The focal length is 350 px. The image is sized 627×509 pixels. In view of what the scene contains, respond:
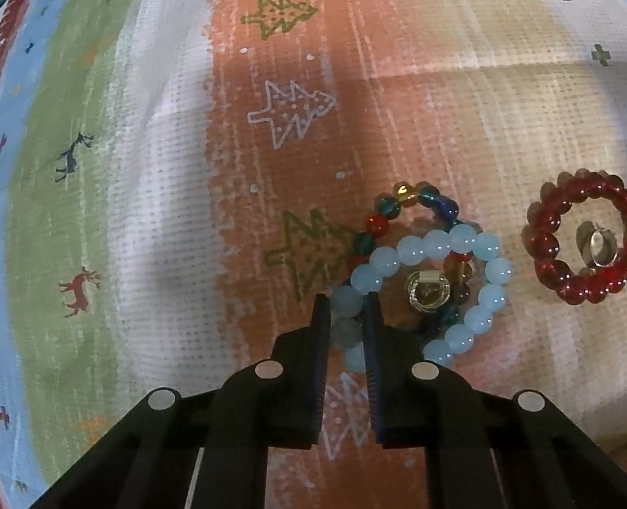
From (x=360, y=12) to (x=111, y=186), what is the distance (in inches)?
6.52

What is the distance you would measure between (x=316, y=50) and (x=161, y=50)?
9.9cm

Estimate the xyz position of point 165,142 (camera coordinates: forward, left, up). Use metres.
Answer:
(0.159, 0.077, 0.055)

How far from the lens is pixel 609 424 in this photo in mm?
108

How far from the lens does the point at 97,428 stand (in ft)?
0.488

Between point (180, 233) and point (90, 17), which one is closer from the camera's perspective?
point (180, 233)

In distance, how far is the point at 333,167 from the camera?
0.146m

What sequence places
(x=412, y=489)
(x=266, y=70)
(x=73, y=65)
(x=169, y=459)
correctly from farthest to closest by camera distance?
(x=73, y=65) → (x=266, y=70) → (x=412, y=489) → (x=169, y=459)

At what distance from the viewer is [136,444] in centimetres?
5.3

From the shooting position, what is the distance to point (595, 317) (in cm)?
11.9

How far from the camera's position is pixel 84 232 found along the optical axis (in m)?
0.164

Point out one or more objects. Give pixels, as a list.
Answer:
- multicoloured bead bracelet (409, 196)
- pale blue bead bracelet (474, 244)
- ring (427, 291)
- red bead bracelet (587, 235)

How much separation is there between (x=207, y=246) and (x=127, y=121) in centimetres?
9.4

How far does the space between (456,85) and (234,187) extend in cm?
11.6

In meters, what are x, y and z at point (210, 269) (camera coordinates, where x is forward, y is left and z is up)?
(0.147, 0.045, -0.007)

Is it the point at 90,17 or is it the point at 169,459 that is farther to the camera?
the point at 90,17

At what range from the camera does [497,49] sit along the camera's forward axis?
0.140 m

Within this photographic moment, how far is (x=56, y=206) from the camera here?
6.73 inches
